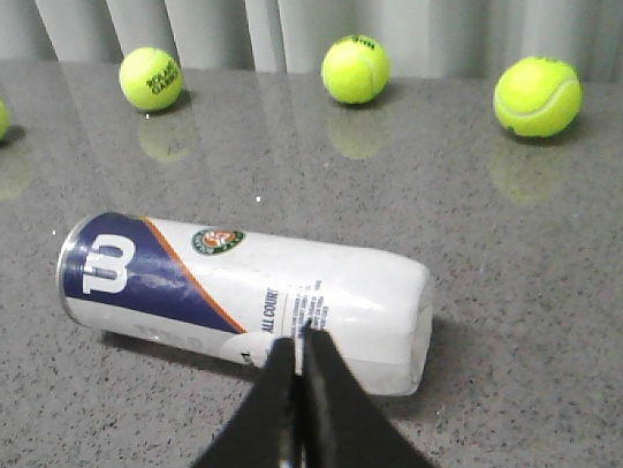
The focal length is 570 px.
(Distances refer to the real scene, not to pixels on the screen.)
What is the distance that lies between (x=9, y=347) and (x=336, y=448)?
355 mm

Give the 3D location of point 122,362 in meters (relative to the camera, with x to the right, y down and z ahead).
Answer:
(-0.115, 0.078, 0.345)

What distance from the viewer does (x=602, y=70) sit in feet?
1.941

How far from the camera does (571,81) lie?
18.43 inches

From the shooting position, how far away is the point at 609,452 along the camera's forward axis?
0.271 meters

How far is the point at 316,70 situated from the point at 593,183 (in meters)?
0.350

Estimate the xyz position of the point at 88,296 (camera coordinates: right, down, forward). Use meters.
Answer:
(-0.128, 0.036, 0.322)

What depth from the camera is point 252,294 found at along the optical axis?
0.956 ft

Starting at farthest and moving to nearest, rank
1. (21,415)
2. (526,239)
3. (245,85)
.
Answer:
1. (245,85)
2. (526,239)
3. (21,415)

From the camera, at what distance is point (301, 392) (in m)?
0.093

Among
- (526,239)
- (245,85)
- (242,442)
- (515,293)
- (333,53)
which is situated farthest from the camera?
(245,85)

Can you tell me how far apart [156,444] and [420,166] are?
31.5 centimetres

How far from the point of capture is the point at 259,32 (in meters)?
0.672

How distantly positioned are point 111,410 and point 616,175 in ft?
1.317

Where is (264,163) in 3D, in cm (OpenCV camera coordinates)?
(-4.4, -6.7, 53.0)

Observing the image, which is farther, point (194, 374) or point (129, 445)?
point (194, 374)

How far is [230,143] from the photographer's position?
1.873ft

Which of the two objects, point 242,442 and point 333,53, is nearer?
point 242,442

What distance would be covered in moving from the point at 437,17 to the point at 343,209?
26.2 cm

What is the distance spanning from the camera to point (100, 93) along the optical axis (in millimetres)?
722

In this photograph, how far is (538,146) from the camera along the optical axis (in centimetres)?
50.1

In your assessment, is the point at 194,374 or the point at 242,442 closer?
the point at 242,442

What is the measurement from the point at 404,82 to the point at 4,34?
24.66 inches
